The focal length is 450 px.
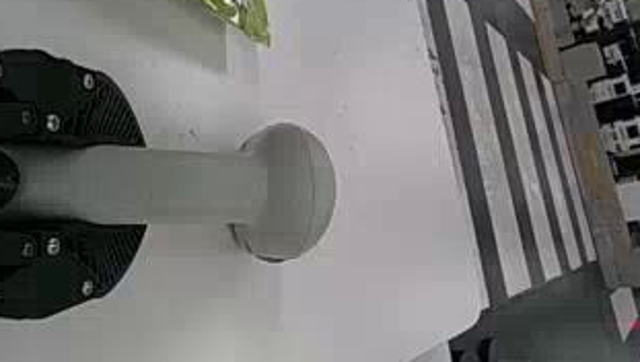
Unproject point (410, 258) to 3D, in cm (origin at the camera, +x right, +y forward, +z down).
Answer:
(8.2, 42.1, 7.1)

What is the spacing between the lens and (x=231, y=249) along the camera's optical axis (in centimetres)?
26.1

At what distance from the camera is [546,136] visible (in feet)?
15.94

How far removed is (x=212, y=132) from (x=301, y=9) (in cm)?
16.3

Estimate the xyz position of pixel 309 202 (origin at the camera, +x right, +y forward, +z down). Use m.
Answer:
(-0.006, 0.227, 0.011)

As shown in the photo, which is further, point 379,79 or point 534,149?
point 534,149

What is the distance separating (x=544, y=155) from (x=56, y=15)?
496.7cm

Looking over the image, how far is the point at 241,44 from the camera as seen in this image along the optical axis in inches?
12.06

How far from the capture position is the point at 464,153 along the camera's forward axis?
9.327 feet

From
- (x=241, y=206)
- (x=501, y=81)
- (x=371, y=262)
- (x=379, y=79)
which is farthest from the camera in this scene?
(x=501, y=81)

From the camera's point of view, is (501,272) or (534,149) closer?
(501,272)

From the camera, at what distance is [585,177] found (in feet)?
19.65

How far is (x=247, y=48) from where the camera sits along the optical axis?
31.0 centimetres

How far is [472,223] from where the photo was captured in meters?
2.68

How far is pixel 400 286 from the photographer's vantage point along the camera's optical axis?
396 millimetres

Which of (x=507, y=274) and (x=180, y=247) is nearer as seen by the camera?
(x=180, y=247)

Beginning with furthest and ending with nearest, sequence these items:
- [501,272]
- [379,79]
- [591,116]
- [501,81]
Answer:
[591,116] → [501,81] → [501,272] → [379,79]

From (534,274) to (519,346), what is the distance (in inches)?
29.59

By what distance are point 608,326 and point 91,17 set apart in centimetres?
606.1

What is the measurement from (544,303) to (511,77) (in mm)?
2053

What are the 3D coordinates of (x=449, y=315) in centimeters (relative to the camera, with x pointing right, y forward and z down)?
(12.8, 45.7, 13.5)

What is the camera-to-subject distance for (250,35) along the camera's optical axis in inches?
11.31

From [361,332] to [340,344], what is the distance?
27 mm
